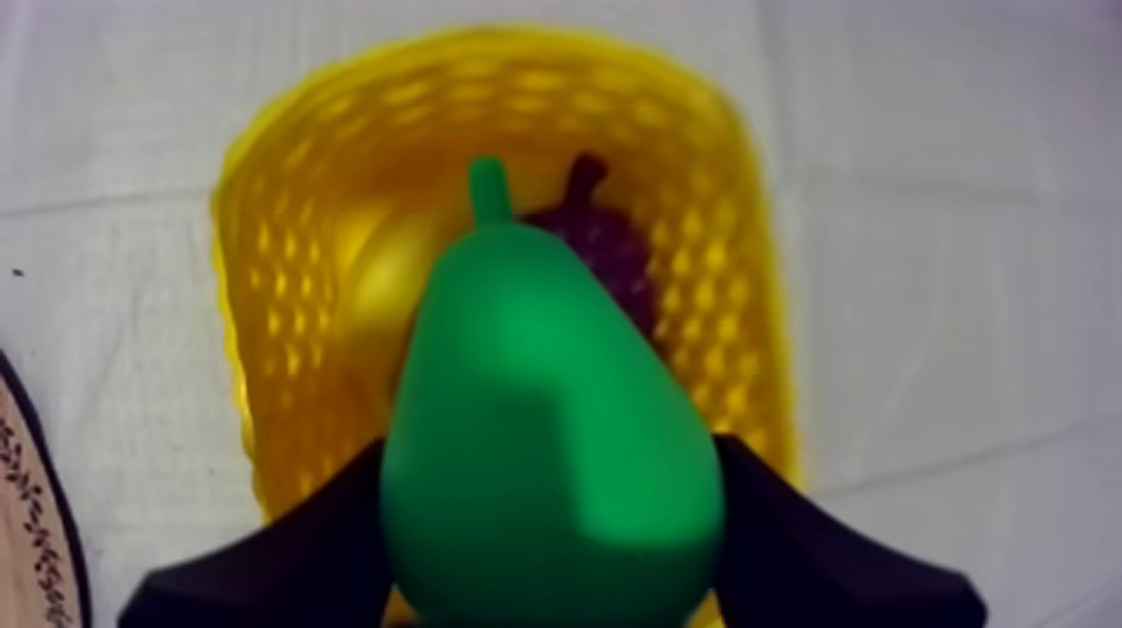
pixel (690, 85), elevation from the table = 9.5 cm
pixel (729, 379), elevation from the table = 6.2 cm
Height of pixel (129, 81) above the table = 0.0 cm
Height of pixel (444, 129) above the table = 5.2 cm
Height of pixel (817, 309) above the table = 0.0 cm
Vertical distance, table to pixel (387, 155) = 5.0 cm
